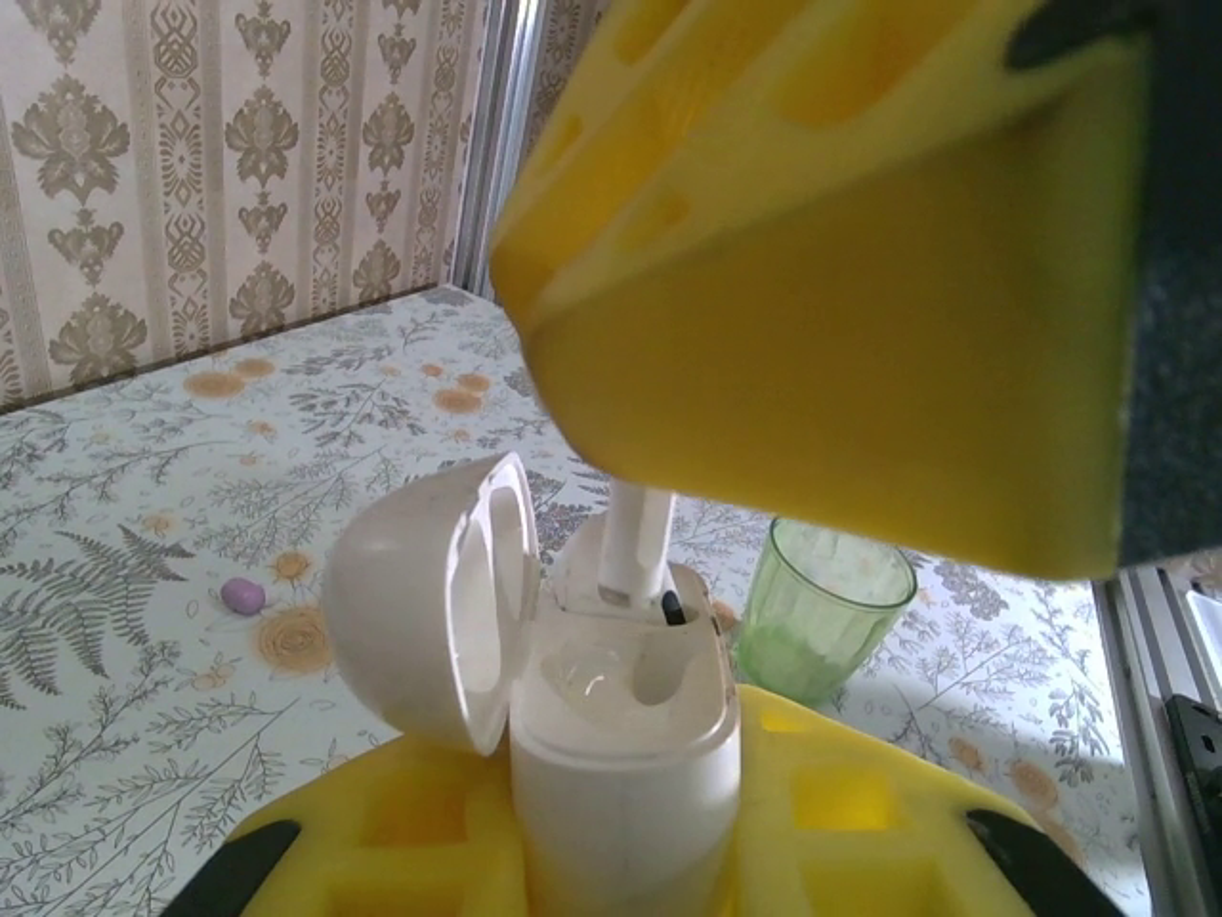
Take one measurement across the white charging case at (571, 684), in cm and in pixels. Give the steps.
Real span ≈ 4.4 cm
Opposite edges: (399, 489), (722, 856)
Span in pixels = √((722 − 399)² + (856 − 489)²) = 489 px
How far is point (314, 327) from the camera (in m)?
0.671
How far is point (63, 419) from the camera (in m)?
0.477
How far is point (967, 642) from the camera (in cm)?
51.5
